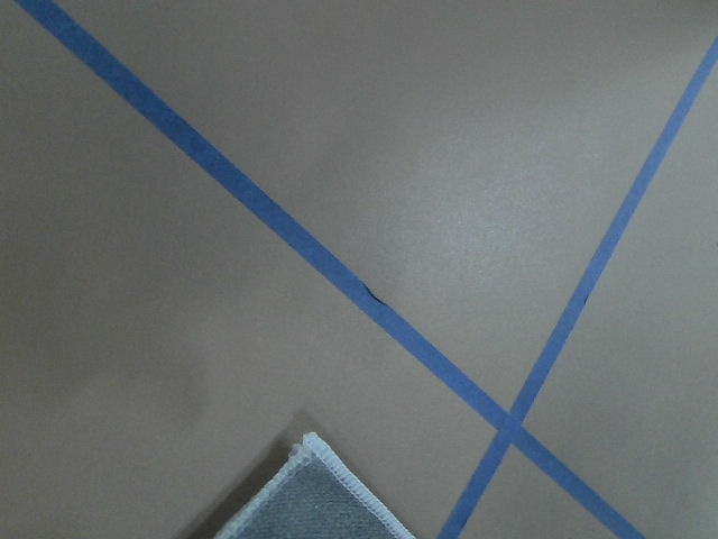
From this vantage point, how far off is the spot at (x=11, y=263) (millimeters)? No need to be exact.
=> 183
From this vantage point, how far off is the spot at (x=194, y=239) (millimeters)? No need to be exact.
=> 208
From this vantage point, how far off is the spot at (x=146, y=385) (millimeters)? No need to be exact.
=> 196
From this vantage point, how far off is the spot at (x=599, y=221) (millimeters)? No need to be exact.
=> 294
From this vantage point, how far off is the spot at (x=222, y=442) (millimeters)? No need to be exact.
=> 205
From this vantage point, how far off is the spot at (x=402, y=99) (millimeters)? No need to be exact.
=> 252
